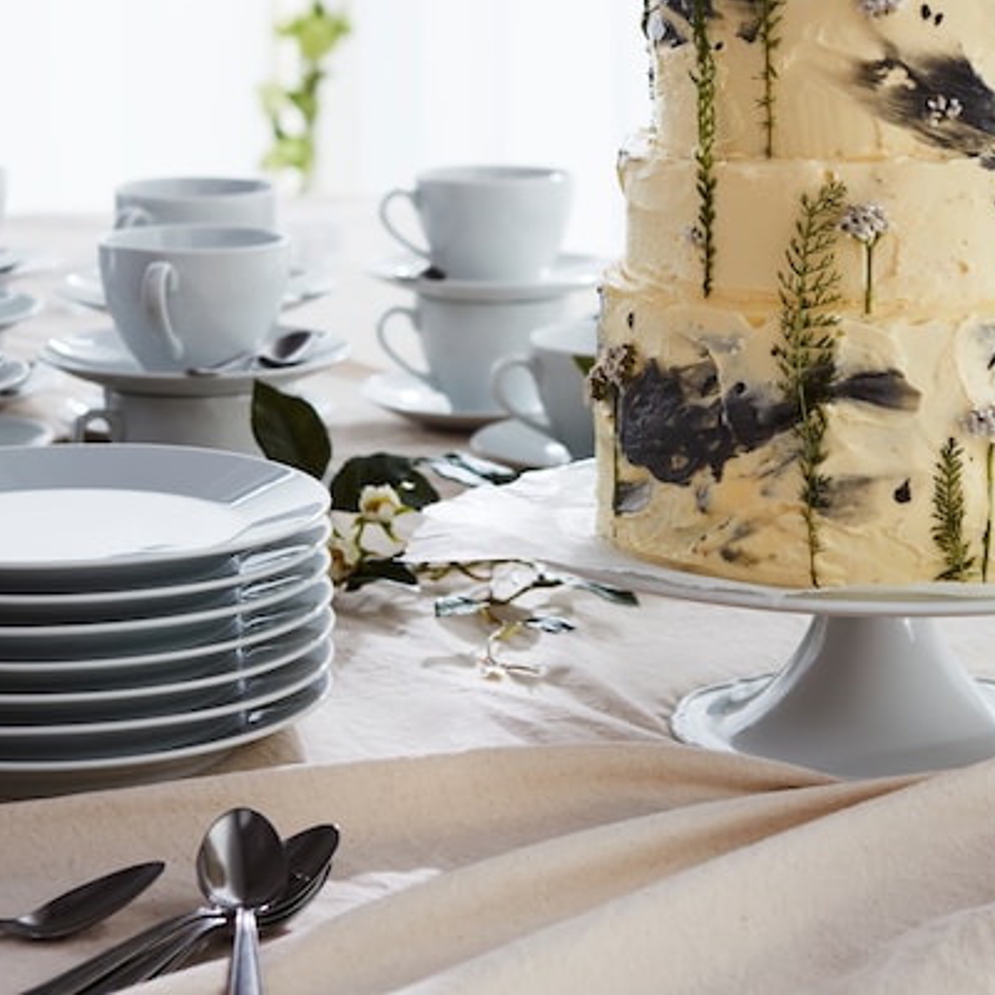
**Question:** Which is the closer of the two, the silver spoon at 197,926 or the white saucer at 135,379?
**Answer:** the silver spoon

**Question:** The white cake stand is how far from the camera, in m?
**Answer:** 1.22 metres

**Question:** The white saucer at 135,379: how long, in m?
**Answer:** 0.15 metres

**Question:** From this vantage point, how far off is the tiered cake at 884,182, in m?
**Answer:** 1.18 metres

